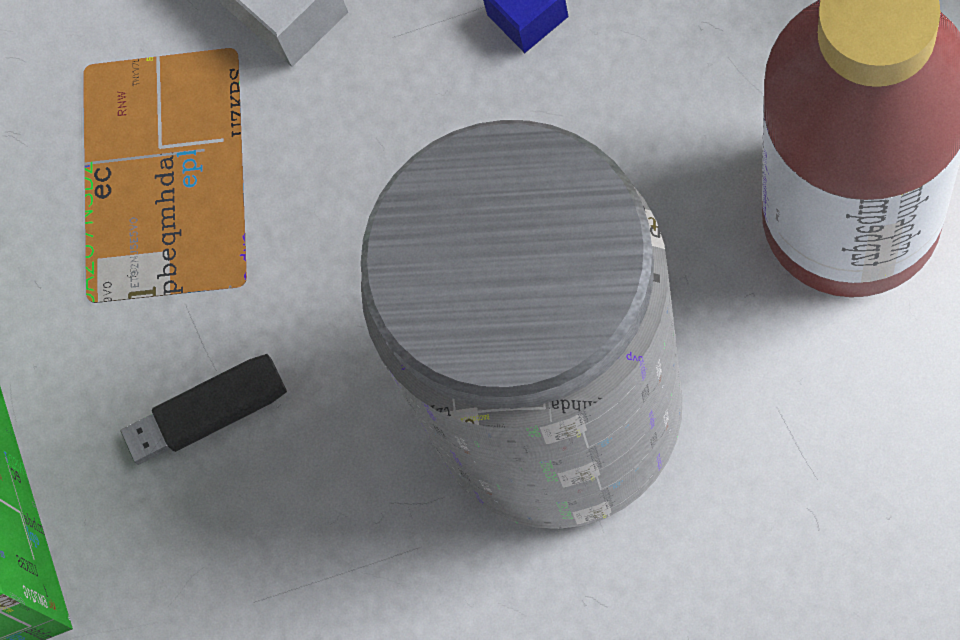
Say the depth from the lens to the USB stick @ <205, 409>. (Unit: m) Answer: 0.659 m
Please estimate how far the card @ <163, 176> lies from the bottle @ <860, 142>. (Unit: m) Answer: 0.253 m
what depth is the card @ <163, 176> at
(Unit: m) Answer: 0.695 m
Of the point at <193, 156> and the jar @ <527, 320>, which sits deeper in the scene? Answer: The point at <193, 156>
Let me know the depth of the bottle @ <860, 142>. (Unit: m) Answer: 0.549 m
